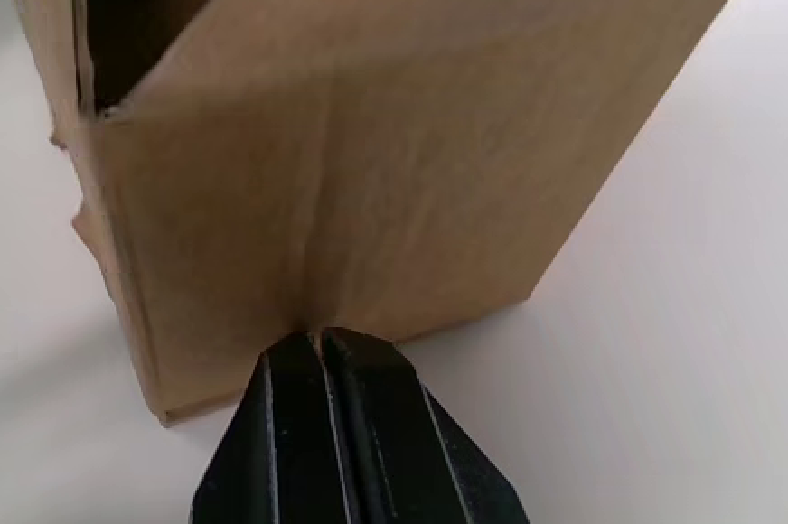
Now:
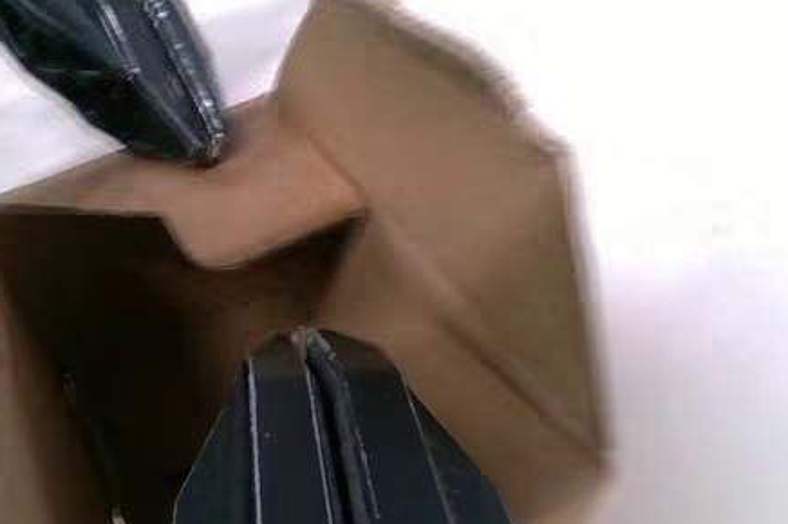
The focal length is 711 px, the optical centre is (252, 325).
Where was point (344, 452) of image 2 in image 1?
on the gripper
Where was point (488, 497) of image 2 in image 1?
on the gripper
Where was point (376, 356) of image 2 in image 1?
on the gripper
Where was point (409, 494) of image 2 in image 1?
on the gripper
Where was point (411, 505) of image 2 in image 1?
on the gripper
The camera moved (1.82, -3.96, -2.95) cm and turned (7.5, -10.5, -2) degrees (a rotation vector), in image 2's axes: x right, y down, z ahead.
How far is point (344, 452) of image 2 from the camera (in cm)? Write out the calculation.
Same point in image 1: it moves with the camera, so can't triangulate
Depth ~ 6.8 cm
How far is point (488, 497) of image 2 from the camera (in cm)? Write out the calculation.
Same point in image 1: it moves with the camera, so can't triangulate
Depth ~ 6.5 cm
